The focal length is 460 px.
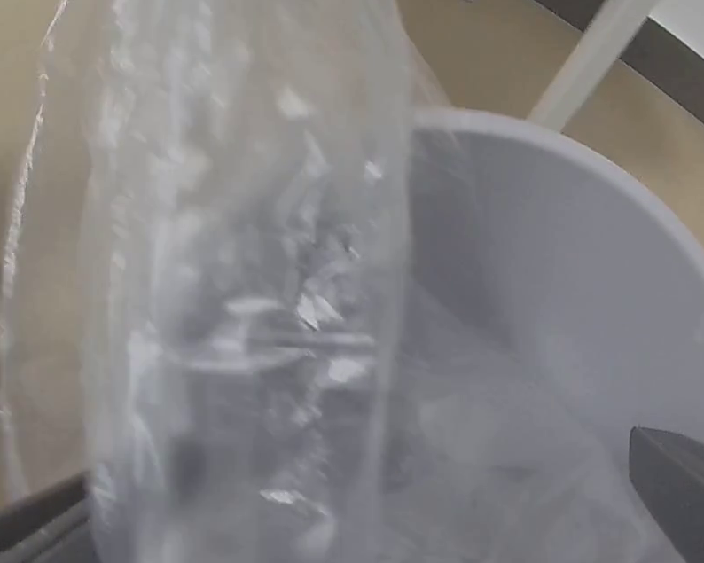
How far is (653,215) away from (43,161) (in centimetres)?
48.1

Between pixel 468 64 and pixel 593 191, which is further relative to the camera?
pixel 468 64

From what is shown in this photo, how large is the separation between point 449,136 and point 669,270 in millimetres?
109

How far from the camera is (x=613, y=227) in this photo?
17.5cm

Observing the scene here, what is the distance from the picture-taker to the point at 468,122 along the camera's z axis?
0.546ft

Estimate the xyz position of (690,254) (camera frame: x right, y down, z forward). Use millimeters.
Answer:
(136, -7, 156)

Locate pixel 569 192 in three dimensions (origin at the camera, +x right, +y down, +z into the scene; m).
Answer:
(0.091, -0.036, 0.176)

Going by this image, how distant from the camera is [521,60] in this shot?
0.58 meters

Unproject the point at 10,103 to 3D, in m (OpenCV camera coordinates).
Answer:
(-0.367, -0.172, 0.405)

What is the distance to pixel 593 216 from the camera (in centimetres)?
17.7

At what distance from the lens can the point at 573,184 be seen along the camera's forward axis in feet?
0.57

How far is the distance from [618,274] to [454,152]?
9.2 centimetres

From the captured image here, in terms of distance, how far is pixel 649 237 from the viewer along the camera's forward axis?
167 millimetres

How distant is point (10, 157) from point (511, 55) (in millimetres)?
634

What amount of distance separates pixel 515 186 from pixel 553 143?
0.97 inches

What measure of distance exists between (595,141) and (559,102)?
23.0 centimetres

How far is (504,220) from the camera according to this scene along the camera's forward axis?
0.641 feet

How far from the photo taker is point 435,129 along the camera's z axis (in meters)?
0.16

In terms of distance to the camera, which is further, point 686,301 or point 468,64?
point 468,64

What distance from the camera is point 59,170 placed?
0.39 metres
